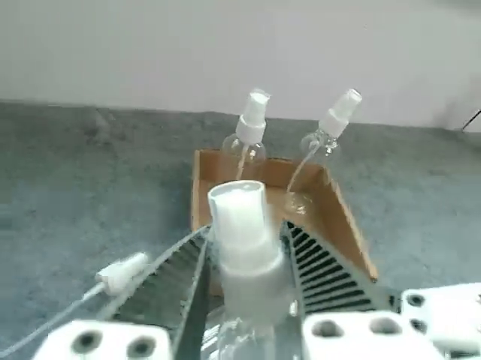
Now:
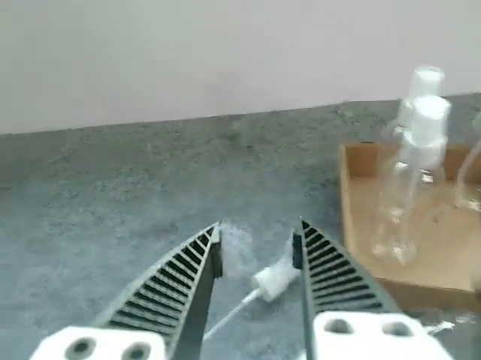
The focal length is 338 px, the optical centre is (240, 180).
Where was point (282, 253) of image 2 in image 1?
[130, 250]
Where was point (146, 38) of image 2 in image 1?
out of view
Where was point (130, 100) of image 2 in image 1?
out of view
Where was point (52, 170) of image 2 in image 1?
out of view
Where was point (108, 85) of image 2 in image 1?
out of view
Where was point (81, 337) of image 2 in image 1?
on the gripper
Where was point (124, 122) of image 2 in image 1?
out of view
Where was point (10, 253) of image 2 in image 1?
out of view
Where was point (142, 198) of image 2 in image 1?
out of view
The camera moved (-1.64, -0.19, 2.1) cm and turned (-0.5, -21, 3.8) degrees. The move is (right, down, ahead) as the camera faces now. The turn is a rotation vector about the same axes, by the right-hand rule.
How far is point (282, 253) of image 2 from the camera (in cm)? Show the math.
In image 1: (130, 250)
Lens distortion: small
Corrected for the turn = (130, 250) rotated by (0.5, 21, -3.8) degrees = (262, 247)
Disparity in x = 262 − 282 = -20 px
Pixels from centre = 262 − 240 = 22 px
Depth = (focal length × move right − pixels from centre × move ahead) ÷ disparity = (338 × (-1.64) − 22 × 2.1) ÷ (-20) = (-554.32 − 46.2) ÷ (-20) = -600.52 ÷ (-20) = 30.0 cm
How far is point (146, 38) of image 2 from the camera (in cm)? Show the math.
In image 1: out of view, so can't triangulate
Depth ≈ 40.7 cm
